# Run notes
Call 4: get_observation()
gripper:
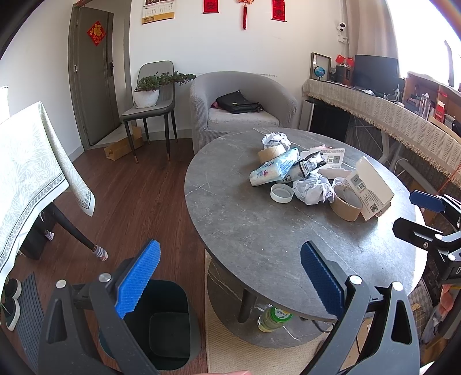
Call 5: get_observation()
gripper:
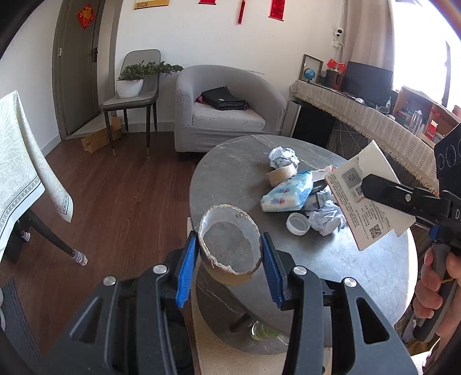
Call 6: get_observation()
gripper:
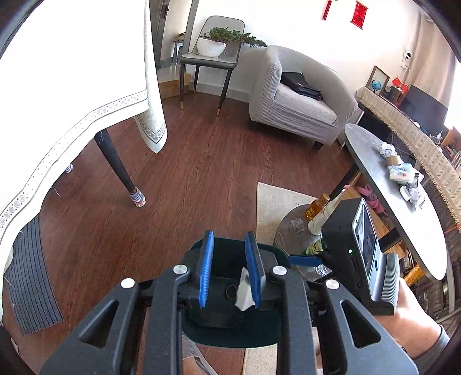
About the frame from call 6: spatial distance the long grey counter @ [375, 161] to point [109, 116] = 0.524 m
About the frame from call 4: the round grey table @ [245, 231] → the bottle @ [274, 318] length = 0.247 m
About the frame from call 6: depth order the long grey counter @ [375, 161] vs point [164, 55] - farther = Point [164, 55]
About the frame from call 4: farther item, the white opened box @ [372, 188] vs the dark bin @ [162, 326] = The dark bin
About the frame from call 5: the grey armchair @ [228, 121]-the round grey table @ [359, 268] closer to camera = The round grey table
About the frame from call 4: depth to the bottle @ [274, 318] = 0.285 m
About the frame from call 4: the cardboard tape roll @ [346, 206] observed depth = 0.189 m
